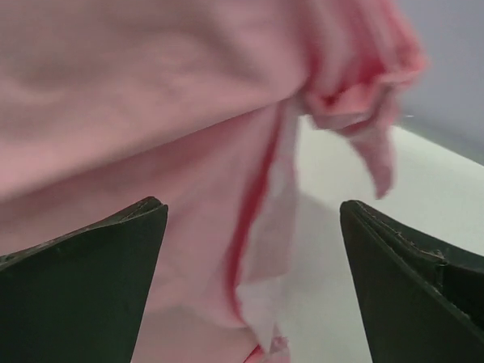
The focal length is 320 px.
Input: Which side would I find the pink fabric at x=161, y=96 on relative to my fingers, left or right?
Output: left
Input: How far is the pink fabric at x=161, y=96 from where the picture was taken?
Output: 0.159 m
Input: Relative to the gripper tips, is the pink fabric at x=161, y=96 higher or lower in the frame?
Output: higher
